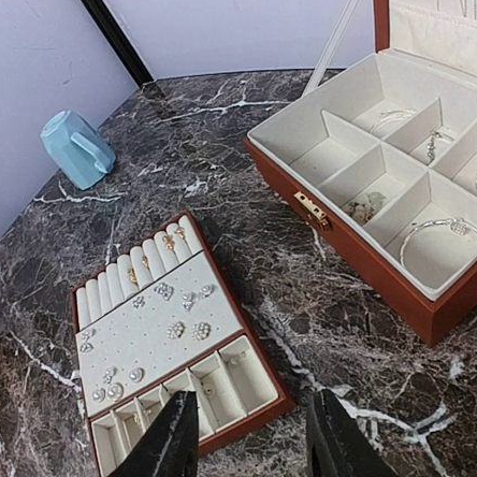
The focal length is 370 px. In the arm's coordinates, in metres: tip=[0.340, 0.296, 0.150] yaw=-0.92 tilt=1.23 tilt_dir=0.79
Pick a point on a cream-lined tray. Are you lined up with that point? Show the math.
Cream-lined tray: at (235, 311)
Where the gripper would land if it went straight down: (339, 453)
Error right in the image ≈ -0.060 m
Error up in the image ≈ 0.105 m
Image right, in the arm's axes = (cos(yaw), sin(yaw)) = (cos(-0.92), sin(-0.92)) = (0.606, -0.796)
Image up, in the arm's axes = (-sin(yaw), cos(yaw)) = (0.796, 0.606)
Move = error right × image right + error up × image up = -0.060 × (0.606, -0.796) + 0.105 × (0.796, 0.606) = (0.047, 0.111) m
New position = tip + move = (0.340, 0.296) + (0.047, 0.111) = (0.387, 0.407) m
Length of the move = √(0.047² + 0.111²) = 0.121 m
Lined up (within 0.02 m)? 0.121 ≥ 0.02, so no
